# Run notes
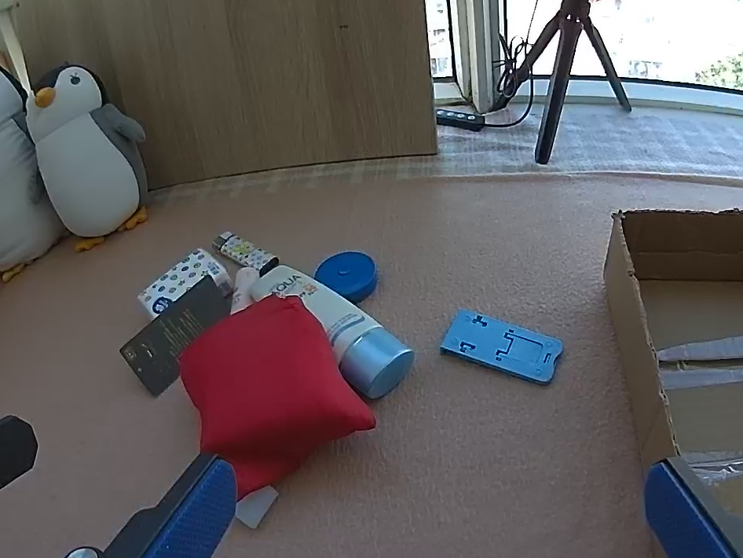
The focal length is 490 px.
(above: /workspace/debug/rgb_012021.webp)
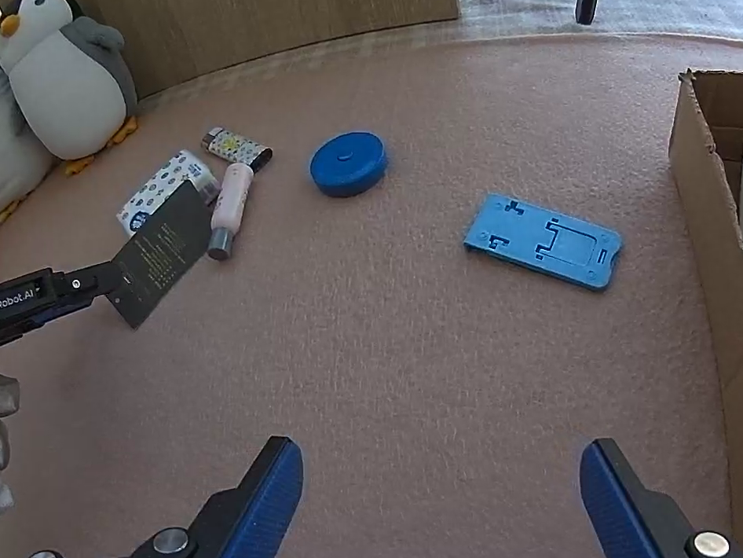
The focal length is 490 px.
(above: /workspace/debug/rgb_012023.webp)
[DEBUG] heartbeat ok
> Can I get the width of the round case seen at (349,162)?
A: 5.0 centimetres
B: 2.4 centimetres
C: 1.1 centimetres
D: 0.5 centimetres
A
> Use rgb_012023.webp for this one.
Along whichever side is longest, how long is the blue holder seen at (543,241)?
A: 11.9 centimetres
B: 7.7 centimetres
B
